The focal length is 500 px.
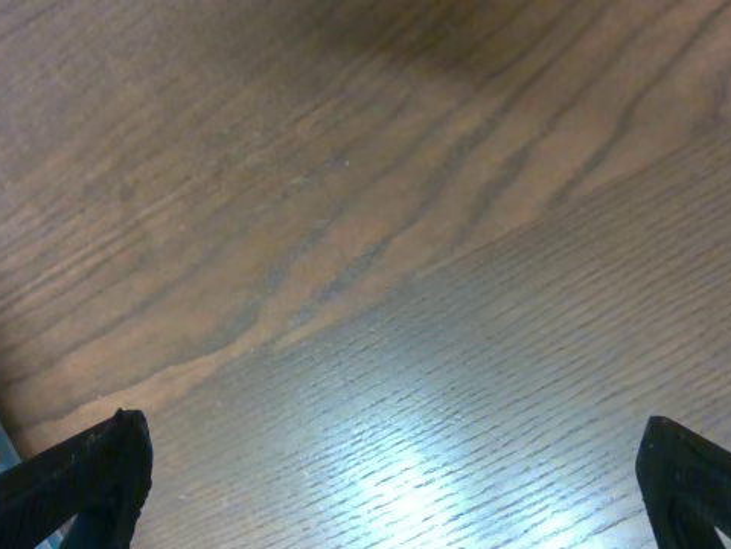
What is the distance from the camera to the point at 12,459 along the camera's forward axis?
0.265 m

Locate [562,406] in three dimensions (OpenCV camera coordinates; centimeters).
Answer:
(9.0, 6.0, 22.1)

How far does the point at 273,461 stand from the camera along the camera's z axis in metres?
0.249

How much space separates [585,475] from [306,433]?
133 millimetres

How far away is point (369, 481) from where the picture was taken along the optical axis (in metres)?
0.242

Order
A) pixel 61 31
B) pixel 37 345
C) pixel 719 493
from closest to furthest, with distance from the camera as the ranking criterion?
pixel 719 493
pixel 61 31
pixel 37 345

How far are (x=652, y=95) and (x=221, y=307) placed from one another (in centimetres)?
21.4

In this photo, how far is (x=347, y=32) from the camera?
21.6cm

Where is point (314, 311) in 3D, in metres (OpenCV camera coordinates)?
(-0.024, 0.018, 0.235)

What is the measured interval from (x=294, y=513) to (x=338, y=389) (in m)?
0.070

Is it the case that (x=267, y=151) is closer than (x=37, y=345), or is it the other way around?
(x=267, y=151)

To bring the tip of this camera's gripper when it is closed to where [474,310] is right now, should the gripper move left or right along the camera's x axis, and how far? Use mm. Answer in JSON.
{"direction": "right", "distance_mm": 44}

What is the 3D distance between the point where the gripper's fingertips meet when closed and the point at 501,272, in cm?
14.0

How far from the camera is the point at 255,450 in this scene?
24.9cm

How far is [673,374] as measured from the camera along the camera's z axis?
0.211m

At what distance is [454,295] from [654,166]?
3.97 inches

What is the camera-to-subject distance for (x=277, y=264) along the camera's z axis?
23.5 centimetres

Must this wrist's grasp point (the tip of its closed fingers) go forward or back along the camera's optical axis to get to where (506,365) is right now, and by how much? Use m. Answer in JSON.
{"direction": "forward", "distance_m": 0.128}

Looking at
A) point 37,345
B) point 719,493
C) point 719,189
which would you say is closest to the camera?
point 719,493

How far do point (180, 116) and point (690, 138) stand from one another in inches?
8.88

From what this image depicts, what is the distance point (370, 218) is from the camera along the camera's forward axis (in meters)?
0.225

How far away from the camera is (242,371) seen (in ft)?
0.804

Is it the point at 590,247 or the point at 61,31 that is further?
the point at 61,31

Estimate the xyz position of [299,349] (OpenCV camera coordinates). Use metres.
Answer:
(-0.031, 0.036, 0.239)

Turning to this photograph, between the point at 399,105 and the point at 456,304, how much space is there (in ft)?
0.301

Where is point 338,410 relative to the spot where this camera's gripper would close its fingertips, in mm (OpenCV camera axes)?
(-18, 31, 145)

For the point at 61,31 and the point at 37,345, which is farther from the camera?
the point at 37,345
